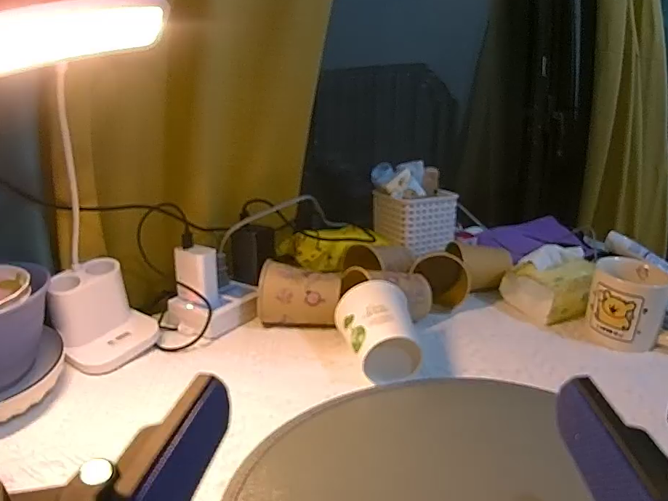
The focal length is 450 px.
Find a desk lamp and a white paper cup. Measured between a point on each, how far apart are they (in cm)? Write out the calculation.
Desk lamp: pixel (103, 331), depth: about 37.9 cm
White paper cup: pixel (374, 321), depth: about 38.3 cm
Gap in the image plane: about 27.7 cm
Depth gap = 38.3 - 37.9 = 0.4 cm
Straight-line distance = sqrt(gap in the image plane^2 + depth gap^2) = sqrt(27.7^2 + 0.4^2) = 27.7 cm
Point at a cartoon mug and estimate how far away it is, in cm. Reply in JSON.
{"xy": [632, 292], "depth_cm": 42.4}
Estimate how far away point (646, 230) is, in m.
1.142
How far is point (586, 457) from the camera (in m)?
0.094
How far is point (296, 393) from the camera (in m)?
0.362
